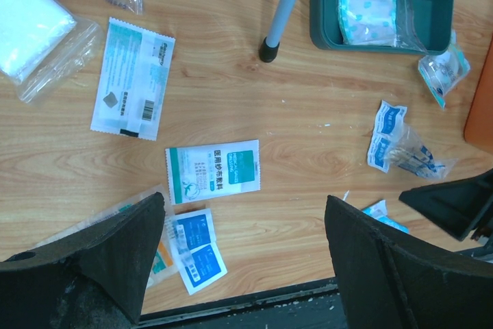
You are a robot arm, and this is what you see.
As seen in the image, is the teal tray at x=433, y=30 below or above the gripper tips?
Above.
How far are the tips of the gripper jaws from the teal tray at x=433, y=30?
0.426 metres.
